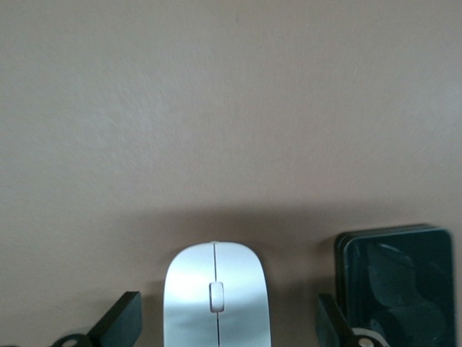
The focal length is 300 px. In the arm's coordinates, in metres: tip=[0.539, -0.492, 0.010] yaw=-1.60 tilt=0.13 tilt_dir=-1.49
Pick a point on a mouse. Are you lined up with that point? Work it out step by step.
Mouse: pixel (217, 328)
Spot straight below the gripper: (229, 300)
Gap right in the image ≈ -0.007 m
Gap up in the image ≈ -0.014 m
Image right, in the arm's axes = (cos(yaw), sin(yaw)) = (cos(-1.60), sin(-1.60)) = (-0.029, -1.000)
Image up, in the arm's axes = (-sin(yaw), cos(yaw)) = (1.000, -0.029)
Move = gap right * image right + gap up * image up = -0.007 * (-0.029, -1.000) + (-0.014) * (1.000, -0.029) = (-0.014, 0.007) m
Goal = tip + move = (0.539, -0.492) + (-0.014, 0.007) = (0.525, -0.485) m
Length of the move = sqrt((-0.014)^2 + 0.007^2) = 0.016 m
Lined up (within 0.02 m)? 0.016 < 0.02, so yes
